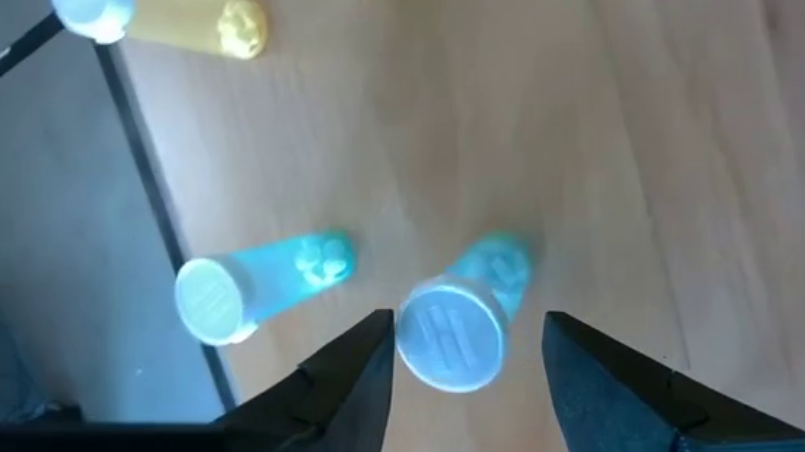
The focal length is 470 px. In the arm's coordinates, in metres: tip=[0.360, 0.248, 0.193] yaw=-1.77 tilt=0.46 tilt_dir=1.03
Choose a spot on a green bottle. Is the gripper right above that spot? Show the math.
Green bottle: at (455, 331)
Going straight down, the gripper lands at: (478, 333)
Gap right in the image ≈ 0.000 m
Gap up in the image ≈ 0.005 m
Image right, in the arm's axes = (cos(yaw), sin(yaw)) = (cos(-1.77), sin(-1.77)) = (-0.198, -0.980)
Image up, in the arm's axes = (-sin(yaw), cos(yaw)) = (0.980, -0.198)
Move = gap right · image right + gap up · image up = 0.000 · (-0.198, -0.980) + 0.005 · (0.980, -0.198) = (0.005, -0.001) m
Goal = tip + move = (0.360, 0.248) + (0.005, -0.001) = (0.365, 0.247) m
Length of the move = √(0.005² + (-0.001)²) = 0.005 m
Lined up (within 0.02 m)? 0.005 < 0.02, so yes
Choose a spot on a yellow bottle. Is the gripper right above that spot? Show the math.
Yellow bottle: at (172, 18)
Going straight down, the gripper lands at: (478, 333)
Gap right in the image ≈ -0.108 m
Gap up in the image ≈ 0.084 m
Image right, in the arm's axes = (cos(yaw), sin(yaw)) = (cos(-1.77), sin(-1.77)) = (-0.198, -0.980)
Image up, in the arm's axes = (-sin(yaw), cos(yaw)) = (0.980, -0.198)
Move = gap right · image right + gap up · image up = -0.108 · (-0.198, -0.980) + 0.084 · (0.980, -0.198) = (0.104, 0.089) m
Goal = tip + move = (0.360, 0.248) + (0.104, 0.089) = (0.464, 0.337) m
Length of the move = √(0.104² + 0.089²) = 0.137 m
Lined up (within 0.02 m)? 0.137 ≥ 0.02, so no
